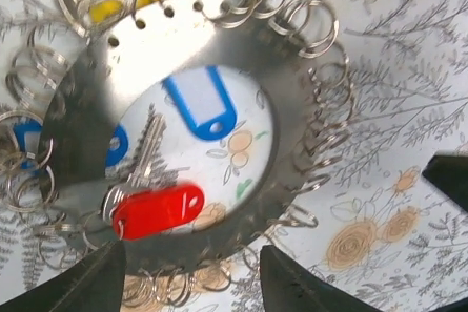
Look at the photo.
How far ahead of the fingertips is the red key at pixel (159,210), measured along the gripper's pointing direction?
3.9 cm
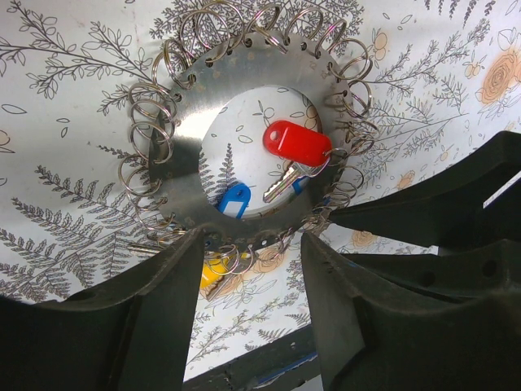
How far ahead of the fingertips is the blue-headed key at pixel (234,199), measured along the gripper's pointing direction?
4.7 cm
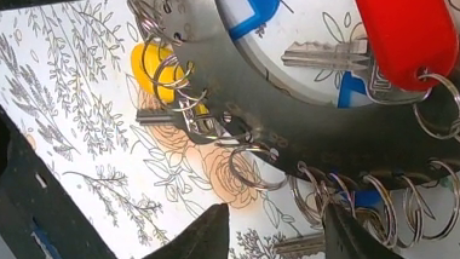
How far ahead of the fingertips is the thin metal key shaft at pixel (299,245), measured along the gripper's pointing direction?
0.8 cm
